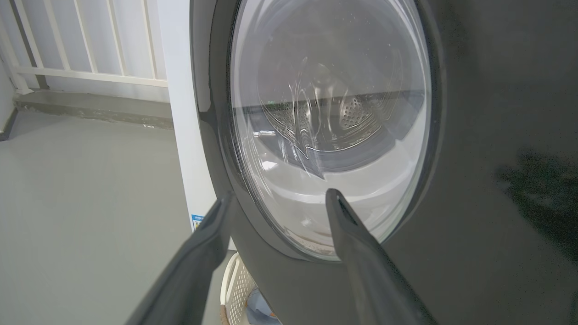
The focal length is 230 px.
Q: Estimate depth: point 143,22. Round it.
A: 107 cm
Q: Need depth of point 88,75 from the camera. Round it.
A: 117 cm
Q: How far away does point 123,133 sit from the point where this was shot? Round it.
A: 113 cm
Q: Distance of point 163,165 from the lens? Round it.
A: 93 cm
